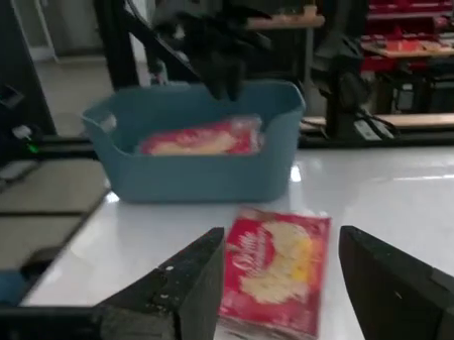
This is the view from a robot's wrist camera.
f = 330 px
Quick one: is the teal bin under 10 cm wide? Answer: nope
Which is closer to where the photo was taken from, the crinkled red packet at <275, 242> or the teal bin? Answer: The crinkled red packet is the nearer one.
